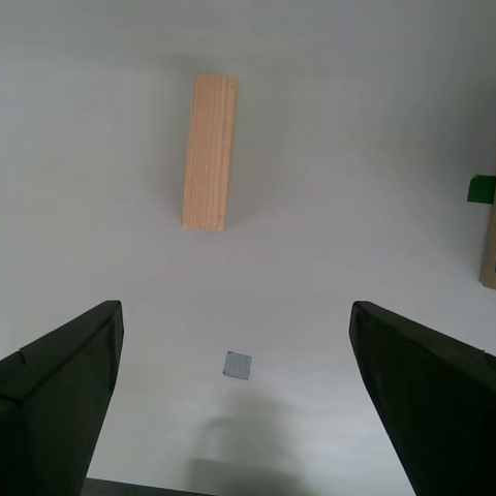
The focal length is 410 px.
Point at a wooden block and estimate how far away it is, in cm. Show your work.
Pixel: (215, 92)
Opposite edges: (202, 229), (216, 75)
Span in the image = sqrt((216 - 202)^2 + (229 - 75)^2) = 155 px
Actual span ≈ 12.2 cm
Distance = focal length * actual span / span in the image = 410 * 12.2 / 155 = 32.3 cm
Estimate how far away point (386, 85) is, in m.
0.370
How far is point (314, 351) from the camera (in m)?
0.387
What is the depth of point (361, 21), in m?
0.373
